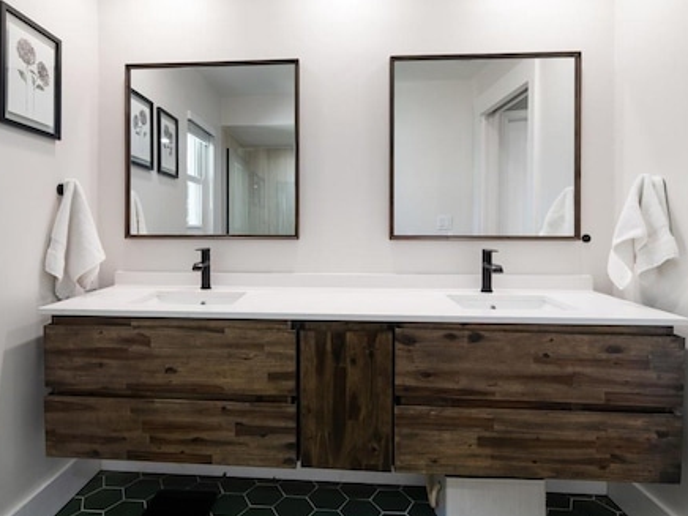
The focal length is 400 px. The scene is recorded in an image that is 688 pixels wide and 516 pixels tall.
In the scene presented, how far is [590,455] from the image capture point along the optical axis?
1.36 meters

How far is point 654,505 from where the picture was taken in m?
1.64

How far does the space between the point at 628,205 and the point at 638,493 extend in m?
1.09

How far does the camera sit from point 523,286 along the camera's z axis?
186 cm

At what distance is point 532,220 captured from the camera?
1.84 metres

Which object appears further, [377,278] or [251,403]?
[377,278]

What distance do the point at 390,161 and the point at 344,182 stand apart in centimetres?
22

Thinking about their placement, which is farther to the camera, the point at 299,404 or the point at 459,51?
the point at 459,51

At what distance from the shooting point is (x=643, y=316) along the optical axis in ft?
4.46

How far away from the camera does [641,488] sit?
170cm

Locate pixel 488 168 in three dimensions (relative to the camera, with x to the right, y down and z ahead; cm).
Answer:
(62, -40, 181)

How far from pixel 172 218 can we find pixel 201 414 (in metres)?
0.92

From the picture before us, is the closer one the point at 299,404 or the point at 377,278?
the point at 299,404

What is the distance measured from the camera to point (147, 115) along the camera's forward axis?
5.88 ft

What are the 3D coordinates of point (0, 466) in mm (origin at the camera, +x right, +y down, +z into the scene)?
(-1172, 705, 1315)

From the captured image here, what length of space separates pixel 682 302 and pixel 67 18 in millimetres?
2585

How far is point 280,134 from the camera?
1793 mm

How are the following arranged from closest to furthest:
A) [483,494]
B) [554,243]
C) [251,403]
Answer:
[251,403]
[483,494]
[554,243]

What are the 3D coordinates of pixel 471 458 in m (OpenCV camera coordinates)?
(0.39, 0.62, 1.36)

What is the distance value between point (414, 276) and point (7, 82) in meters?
1.72

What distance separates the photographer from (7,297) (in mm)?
1307

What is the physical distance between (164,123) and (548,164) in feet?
5.71

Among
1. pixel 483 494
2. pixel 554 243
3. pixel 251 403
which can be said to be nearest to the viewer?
pixel 251 403
